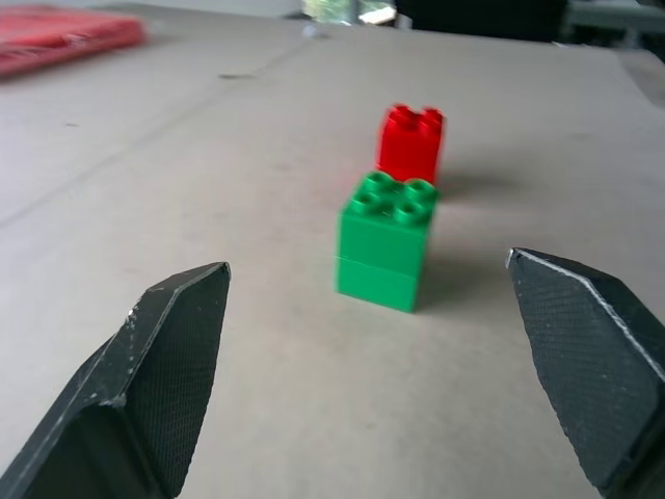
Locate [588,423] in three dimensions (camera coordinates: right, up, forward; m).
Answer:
(0.046, -0.031, 0.072)

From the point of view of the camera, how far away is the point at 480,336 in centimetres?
15.3

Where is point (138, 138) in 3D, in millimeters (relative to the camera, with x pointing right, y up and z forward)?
(-134, 78, 282)

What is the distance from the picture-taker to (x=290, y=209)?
0.214 m

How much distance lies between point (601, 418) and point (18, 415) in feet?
0.513

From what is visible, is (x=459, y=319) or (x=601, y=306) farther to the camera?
(x=459, y=319)

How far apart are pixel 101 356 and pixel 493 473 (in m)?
0.107

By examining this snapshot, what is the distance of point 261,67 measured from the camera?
41.6 cm

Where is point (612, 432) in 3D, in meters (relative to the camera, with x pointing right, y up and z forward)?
(0.045, -0.030, 0.065)

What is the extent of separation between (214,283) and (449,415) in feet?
0.282

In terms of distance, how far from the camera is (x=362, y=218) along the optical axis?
14.5 cm

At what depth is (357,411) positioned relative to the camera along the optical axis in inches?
5.12

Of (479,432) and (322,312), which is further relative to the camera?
(322,312)

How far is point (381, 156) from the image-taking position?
0.698ft

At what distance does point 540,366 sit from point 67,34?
0.534 meters

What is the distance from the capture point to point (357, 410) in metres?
0.130

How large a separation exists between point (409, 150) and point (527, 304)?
0.414 ft

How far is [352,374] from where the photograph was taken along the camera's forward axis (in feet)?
0.459

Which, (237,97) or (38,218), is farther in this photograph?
(237,97)

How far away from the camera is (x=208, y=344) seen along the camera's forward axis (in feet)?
0.282

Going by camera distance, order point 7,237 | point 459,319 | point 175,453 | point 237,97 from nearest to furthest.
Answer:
1. point 175,453
2. point 459,319
3. point 7,237
4. point 237,97

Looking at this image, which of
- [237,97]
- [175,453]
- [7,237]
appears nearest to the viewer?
[175,453]

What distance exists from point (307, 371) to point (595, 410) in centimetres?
9.0
